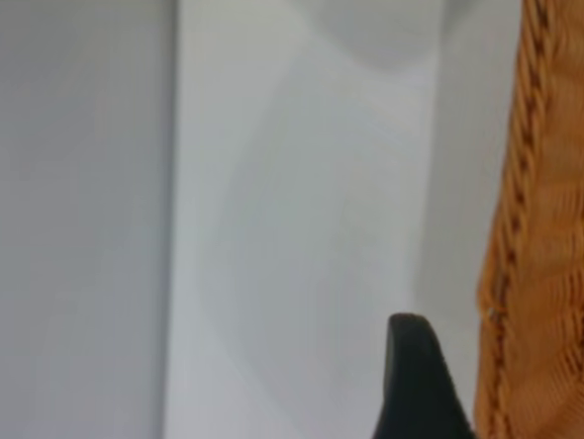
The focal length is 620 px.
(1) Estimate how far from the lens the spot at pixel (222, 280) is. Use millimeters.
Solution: 475
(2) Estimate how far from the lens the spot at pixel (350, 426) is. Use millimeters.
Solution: 425
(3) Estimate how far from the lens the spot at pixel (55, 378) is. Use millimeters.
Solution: 466
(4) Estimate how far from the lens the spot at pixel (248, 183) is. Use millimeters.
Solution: 457
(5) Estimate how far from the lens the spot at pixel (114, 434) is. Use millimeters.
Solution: 505
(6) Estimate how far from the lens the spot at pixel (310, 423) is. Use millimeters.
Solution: 441
